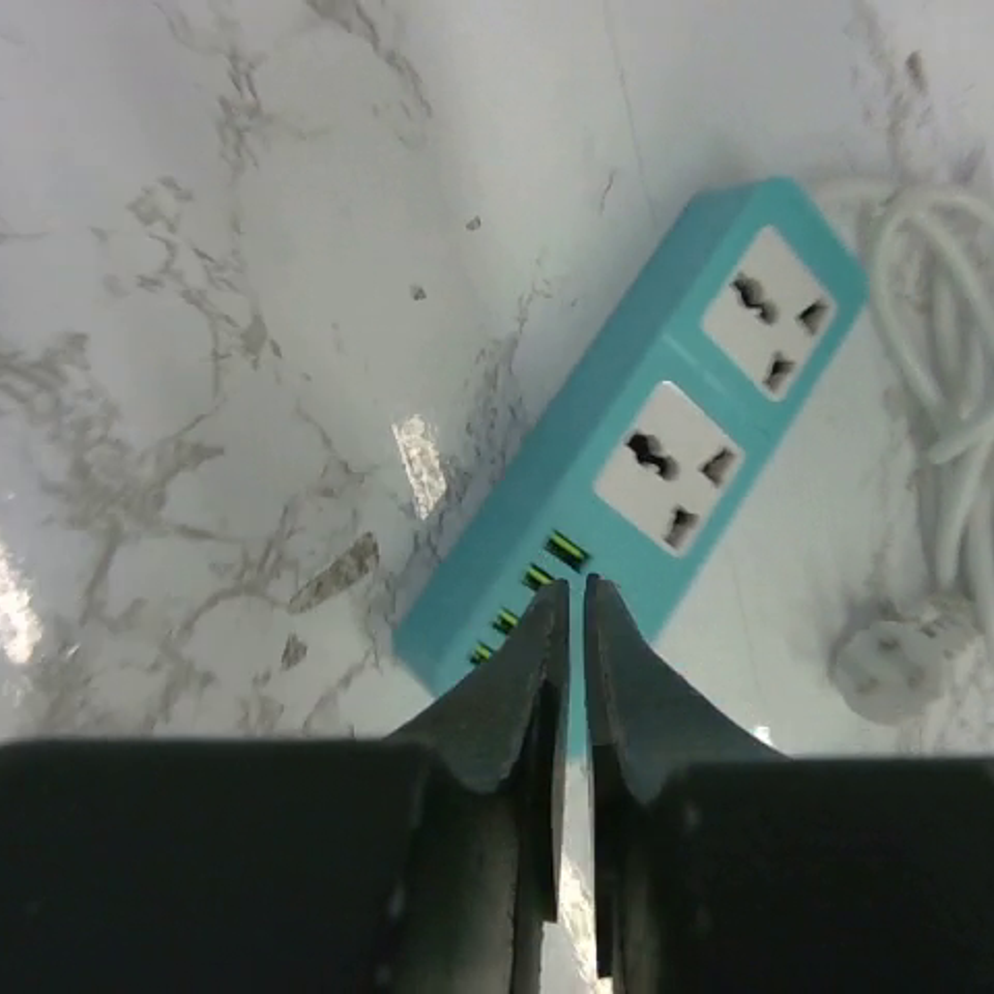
Express, in the camera's frame, the shift needed to bring the white plug @ column 895, row 663 to the location of the teal power strip @ column 651, row 444: left/right, up/down, forward/back. (in cm) Use signs: + is right and down and forward. Return JSON. Answer: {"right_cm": -8.6, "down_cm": -6.8, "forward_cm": -6.7}
Based on the photo, is the white plug narrow enough to grip with fingers that open to 5.8 cm? Return JSON. Answer: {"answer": true}
